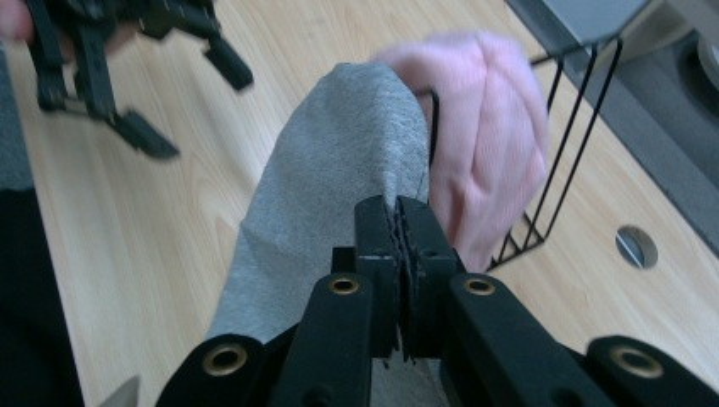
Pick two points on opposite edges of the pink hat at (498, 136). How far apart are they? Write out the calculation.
True span ~ 6.8 cm
Opposite edges: (434, 161), (547, 118)
Apparent span = sqrt((547 - 434)**2 + (161 - 118)**2) = 121 px
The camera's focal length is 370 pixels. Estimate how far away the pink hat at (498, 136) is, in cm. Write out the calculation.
Distance from the camera = focal length * true span / apparent span = 370 * 6.8 / 121 = 20.8 cm
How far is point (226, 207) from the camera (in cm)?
33.5
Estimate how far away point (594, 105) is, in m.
1.323
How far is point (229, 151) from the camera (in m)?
0.359
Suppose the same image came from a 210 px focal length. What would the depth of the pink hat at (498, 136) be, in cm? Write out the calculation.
Distance from the camera = focal length * true span / apparent span = 210 * 6.8 / 121 = 11.8 cm
